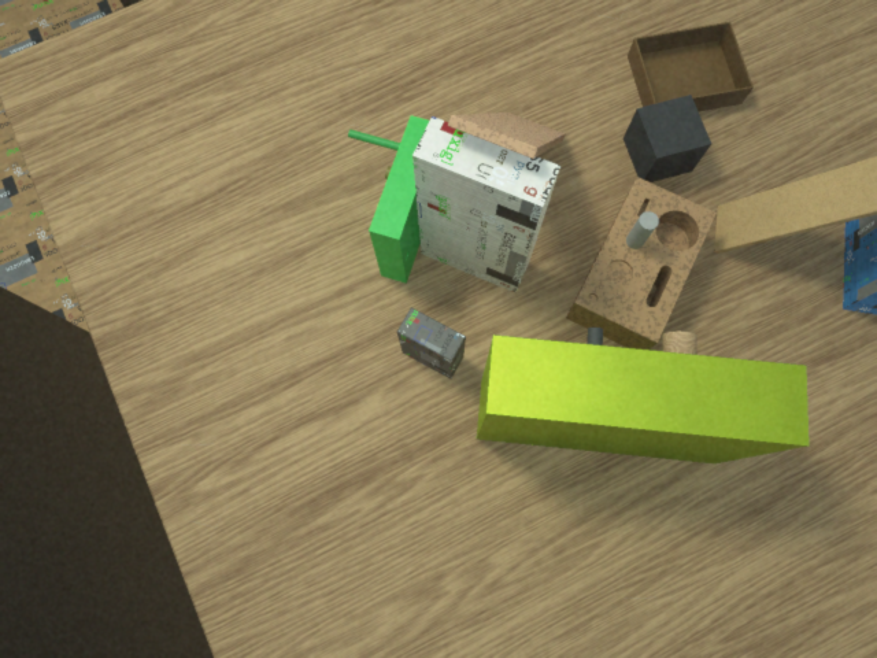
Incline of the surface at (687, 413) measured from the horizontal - 0 deg
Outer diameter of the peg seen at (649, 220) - 15 mm
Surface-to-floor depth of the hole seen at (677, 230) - 26 mm
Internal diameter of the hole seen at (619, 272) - 23 mm
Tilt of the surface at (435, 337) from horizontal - 0 deg
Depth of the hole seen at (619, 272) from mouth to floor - 4 mm
